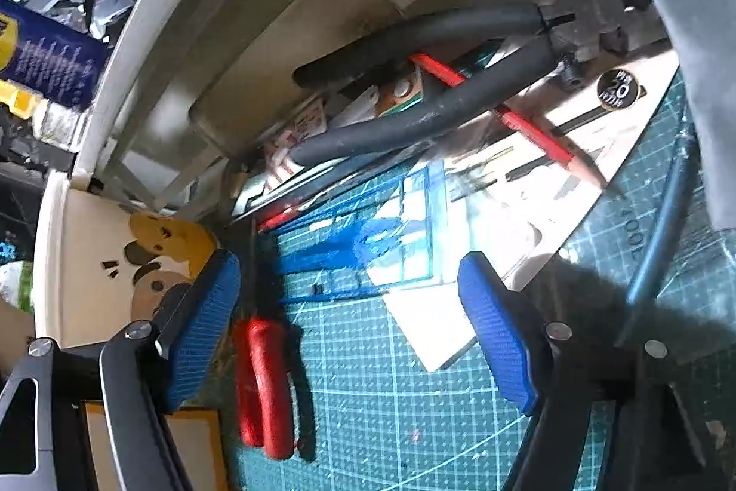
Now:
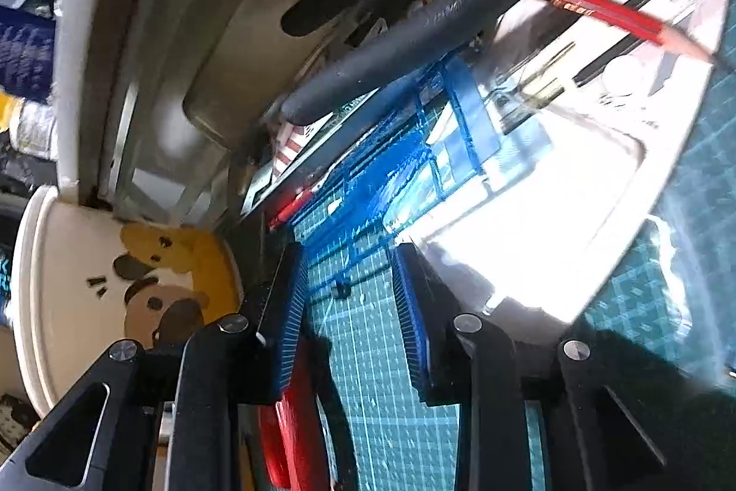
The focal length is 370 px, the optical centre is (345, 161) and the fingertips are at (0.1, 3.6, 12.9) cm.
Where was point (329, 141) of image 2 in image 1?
[318, 177]
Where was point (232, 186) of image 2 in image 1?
[225, 188]
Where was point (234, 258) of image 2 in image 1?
[221, 250]
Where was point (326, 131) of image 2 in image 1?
[317, 167]
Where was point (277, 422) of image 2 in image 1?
[256, 390]
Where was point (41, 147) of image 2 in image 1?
[63, 140]
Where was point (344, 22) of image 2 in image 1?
[342, 80]
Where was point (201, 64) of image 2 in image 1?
[210, 83]
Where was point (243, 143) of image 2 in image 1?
[239, 153]
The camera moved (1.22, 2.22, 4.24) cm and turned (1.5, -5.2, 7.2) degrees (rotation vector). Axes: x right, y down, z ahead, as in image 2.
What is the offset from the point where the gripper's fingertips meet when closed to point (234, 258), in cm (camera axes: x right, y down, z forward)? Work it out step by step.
Same point in image 1: (221, 250)
Lens distortion: small
Without the rotation = (221, 250) rotated by (-1.5, 5.2, -7.2) degrees = (269, 271)
Disparity in x = 269 − 234 = 35 px
Pixels from centre = 269 − 345 = -76 px
Depth = (focal length × move right − pixels from centre × move ahead) ÷ disparity = (370 × 1.22 − (-76) × 4.24) ÷ 35 = (451.4 − (-322.24)) ÷ 35 = 773.64 ÷ 35 = 22.1 cm
Right of the camera ≈ -7.1 cm
Down from the camera ≈ 6.2 cm
From the fingertips = (right, down, depth) − fingertips = (-7.1, 6.2, 22.1) − (0.1, 3.6, 12.9) = (-7.2, 2.6, 9.2) cm
Between the fingers? no
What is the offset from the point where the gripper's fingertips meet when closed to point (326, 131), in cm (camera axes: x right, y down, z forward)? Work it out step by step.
Same point in image 1: (317, 167)
Lens distortion: small
Without the rotation = (317, 167) rotated by (-1.5, 5.2, -7.2) degrees = (352, 178)
Disparity in y = 178 − 131 = 47 px
Pixels from centre = 178 − 161 = 17 px
Depth = (focal length × move down − pixels from centre × move ahead) ÷ disparity = (370 × 2.22 − 17 × 4.24) ÷ 47 = (821.4 − 72.08) ÷ 47 = 749.32 ÷ 47 = 15.9 cm
Right of the camera = (x − centre x) × depth ÷ focal length = (326 − 345) × 15.9 ÷ 370 = -0.8 cm
Down from the camera = (y − centre y) × depth ÷ focal length = (131 − 161) × 15.9 ÷ 370 = -1.3 cm
From the fingertips = (right, down, depth) − fingertips = (-0.8, -1.3, 15.9) − (0.1, 3.6, 12.9) = (-0.9, -4.9, 3.0) cm
Between the fingers? no
